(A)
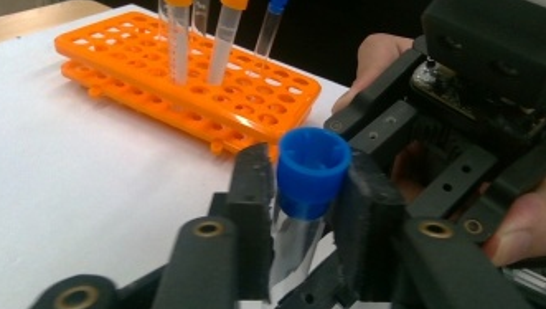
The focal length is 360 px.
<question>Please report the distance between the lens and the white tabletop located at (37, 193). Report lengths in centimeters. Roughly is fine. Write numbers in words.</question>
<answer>Twenty-five centimetres.</answer>
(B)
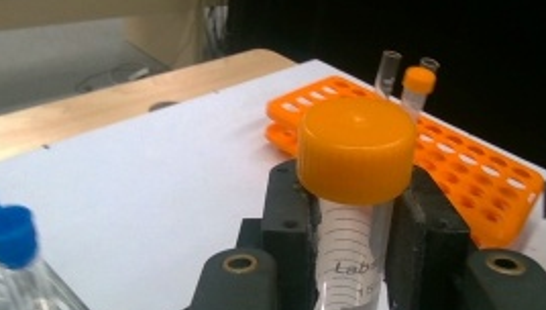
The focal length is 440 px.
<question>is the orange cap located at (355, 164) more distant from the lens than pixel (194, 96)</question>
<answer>Nope.</answer>
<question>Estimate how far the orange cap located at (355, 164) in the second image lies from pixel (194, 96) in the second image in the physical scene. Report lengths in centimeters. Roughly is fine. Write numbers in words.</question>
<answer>Forty-nine centimetres.</answer>
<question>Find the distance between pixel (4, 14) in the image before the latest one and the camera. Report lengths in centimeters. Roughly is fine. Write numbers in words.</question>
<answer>One hundred fifty-nine centimetres.</answer>
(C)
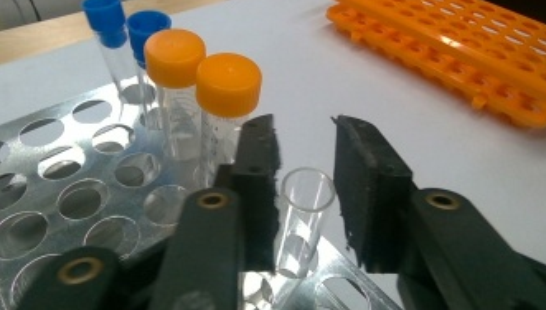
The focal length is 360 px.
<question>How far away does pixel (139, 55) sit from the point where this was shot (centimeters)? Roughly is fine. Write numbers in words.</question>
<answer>Thirteen centimetres.</answer>
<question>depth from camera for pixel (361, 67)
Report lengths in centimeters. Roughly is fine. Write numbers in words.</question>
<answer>Thirty-six centimetres.</answer>
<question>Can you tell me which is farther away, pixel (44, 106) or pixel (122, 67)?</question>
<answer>Pixel (44, 106).</answer>
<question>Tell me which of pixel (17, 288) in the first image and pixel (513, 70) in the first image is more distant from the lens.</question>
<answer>Pixel (17, 288) in the first image.</answer>
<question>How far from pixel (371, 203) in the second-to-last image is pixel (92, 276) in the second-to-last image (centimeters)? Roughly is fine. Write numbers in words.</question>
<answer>Twenty-six centimetres.</answer>
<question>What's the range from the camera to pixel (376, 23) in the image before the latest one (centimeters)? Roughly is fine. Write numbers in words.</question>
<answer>One hundred twenty-five centimetres.</answer>
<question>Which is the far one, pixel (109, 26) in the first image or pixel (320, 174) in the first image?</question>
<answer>Pixel (109, 26) in the first image.</answer>
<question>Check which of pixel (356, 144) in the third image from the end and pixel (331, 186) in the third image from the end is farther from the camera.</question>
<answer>Pixel (356, 144) in the third image from the end.</answer>
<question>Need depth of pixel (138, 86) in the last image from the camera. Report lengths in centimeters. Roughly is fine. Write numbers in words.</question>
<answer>Eighteen centimetres.</answer>
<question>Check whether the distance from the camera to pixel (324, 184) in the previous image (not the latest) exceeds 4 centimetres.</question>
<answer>Yep.</answer>
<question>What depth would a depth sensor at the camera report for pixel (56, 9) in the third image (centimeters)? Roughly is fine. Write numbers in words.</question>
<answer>One hundred fifty-seven centimetres.</answer>
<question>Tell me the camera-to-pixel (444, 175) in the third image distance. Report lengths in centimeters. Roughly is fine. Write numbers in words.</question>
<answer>Twenty-seven centimetres.</answer>
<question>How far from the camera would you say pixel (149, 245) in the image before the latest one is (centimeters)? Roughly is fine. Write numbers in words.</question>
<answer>Thirty-two centimetres.</answer>
